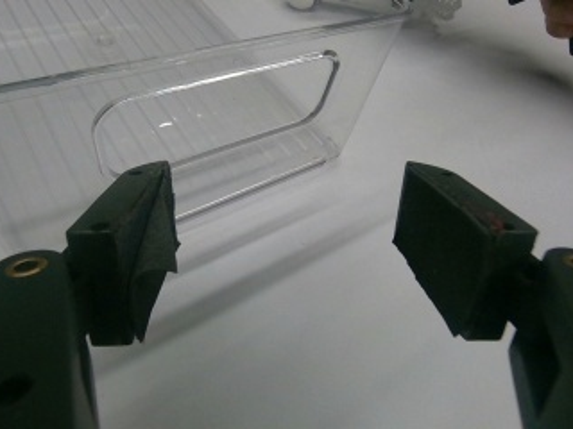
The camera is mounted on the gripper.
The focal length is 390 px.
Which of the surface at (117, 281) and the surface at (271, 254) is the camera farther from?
The surface at (271, 254).
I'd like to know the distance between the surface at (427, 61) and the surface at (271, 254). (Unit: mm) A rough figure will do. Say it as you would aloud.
Two hundred nine millimetres.
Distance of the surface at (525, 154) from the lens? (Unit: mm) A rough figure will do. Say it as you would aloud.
Two hundred forty-six millimetres.
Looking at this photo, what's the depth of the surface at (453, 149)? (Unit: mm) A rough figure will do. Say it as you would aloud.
Two hundred thirty-three millimetres.
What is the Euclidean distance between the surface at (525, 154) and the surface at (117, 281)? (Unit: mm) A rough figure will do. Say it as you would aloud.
Two hundred fifty-four millimetres.
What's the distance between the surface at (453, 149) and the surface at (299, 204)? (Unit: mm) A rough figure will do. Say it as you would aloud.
One hundred eleven millimetres.
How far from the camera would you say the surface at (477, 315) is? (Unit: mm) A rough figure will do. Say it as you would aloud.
Eighty-two millimetres.
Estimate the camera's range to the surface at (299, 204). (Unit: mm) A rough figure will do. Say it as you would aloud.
One hundred eighty-two millimetres.
